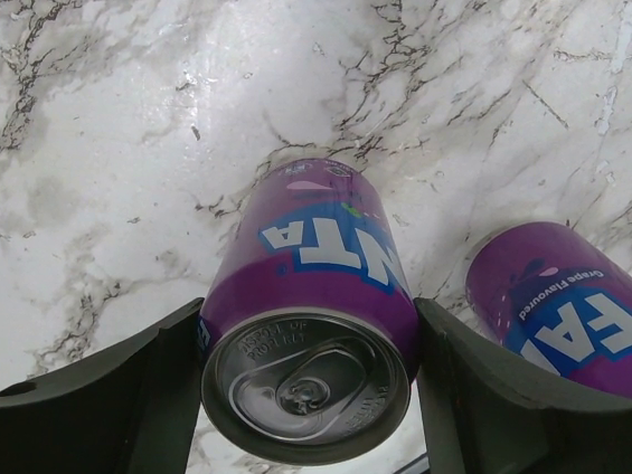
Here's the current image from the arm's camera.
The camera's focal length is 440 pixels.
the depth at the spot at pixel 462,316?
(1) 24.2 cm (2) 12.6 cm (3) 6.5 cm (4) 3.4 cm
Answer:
1
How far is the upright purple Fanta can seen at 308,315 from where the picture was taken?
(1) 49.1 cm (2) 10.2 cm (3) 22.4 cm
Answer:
2
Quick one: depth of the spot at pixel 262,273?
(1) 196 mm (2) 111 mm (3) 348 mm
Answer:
2
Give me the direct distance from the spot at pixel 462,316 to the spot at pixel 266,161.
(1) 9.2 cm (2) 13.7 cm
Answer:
2
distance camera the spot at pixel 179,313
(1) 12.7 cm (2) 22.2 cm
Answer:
1
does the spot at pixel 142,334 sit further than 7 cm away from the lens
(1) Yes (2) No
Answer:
1
